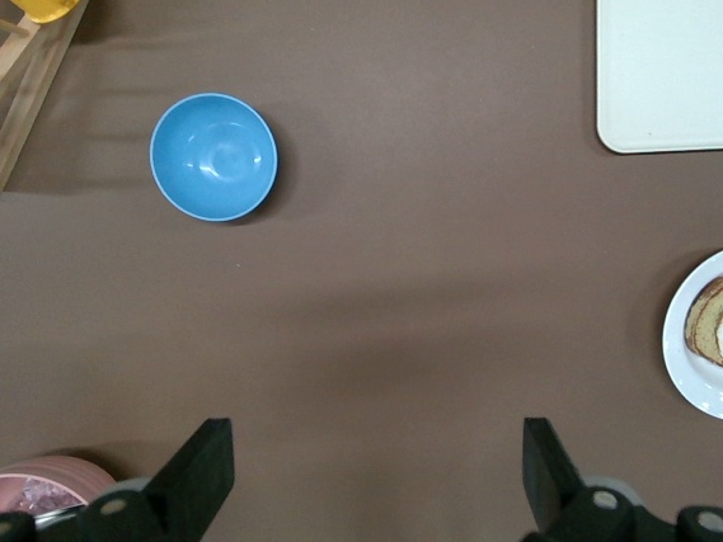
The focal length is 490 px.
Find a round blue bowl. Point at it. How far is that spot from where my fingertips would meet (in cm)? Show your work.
Where the fingertips would meet: at (379, 428), depth ≈ 16.4 cm
Round blue bowl: at (212, 149), depth ≈ 55.7 cm
Ahead = object depth - fingertip depth = 55.7 - 16.4 = 39.3 cm
Right of the fingertips ≈ -21.4 cm
Down from the fingertips ≈ -16.9 cm
Straight-line distance = sqrt(ahead^2 + right^2 + down^2) = sqrt(39.3^2 + (-21.4)^2 + (-16.9)^2) = 47.8 cm
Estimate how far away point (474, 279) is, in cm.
59.4
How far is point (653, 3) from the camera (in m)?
0.557
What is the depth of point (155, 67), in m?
0.557
